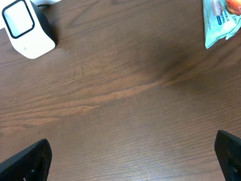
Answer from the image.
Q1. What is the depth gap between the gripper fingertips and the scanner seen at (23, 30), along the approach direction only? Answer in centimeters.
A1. Still 33.1 centimeters.

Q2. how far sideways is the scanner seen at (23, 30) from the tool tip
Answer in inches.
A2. That's 9.8 inches to the left.

